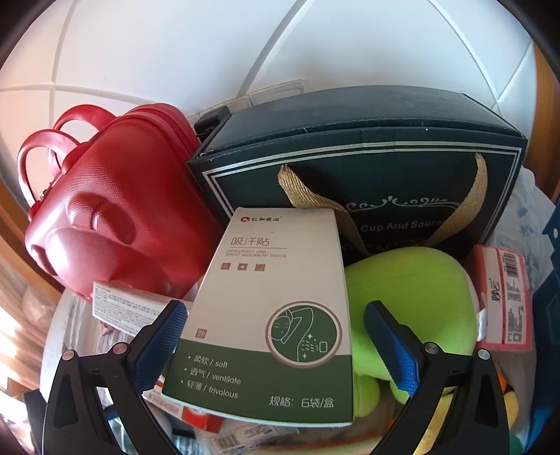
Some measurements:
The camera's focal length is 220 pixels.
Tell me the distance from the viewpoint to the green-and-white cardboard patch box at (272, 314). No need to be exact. around 9 centimetres
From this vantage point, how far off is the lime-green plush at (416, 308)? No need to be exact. around 9 centimetres
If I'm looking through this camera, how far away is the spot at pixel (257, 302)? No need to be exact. around 9 centimetres
